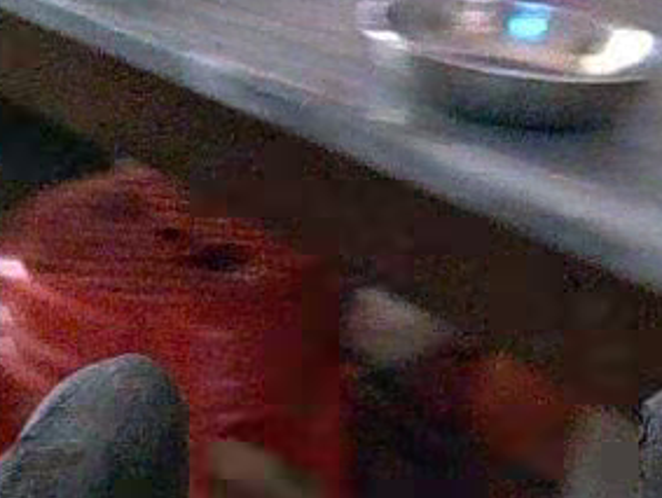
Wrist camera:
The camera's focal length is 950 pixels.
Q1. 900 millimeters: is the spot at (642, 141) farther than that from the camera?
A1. no

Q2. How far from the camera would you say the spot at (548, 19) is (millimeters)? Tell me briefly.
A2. In camera coordinates, the spot at (548, 19) has a depth of 477 millimeters.

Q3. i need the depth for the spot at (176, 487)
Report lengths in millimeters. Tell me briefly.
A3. In this image, the depth of the spot at (176, 487) is roughly 94 millimeters.

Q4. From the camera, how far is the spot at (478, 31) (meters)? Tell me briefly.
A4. The estimated depth of the spot at (478, 31) from the camera is 0.472 meters.

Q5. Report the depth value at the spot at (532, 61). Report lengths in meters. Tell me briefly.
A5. The spot at (532, 61) is at a depth of 0.455 meters.

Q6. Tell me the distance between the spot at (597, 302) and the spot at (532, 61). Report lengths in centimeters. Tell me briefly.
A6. The spot at (597, 302) and the spot at (532, 61) sit about 13.8 centimeters from each other.

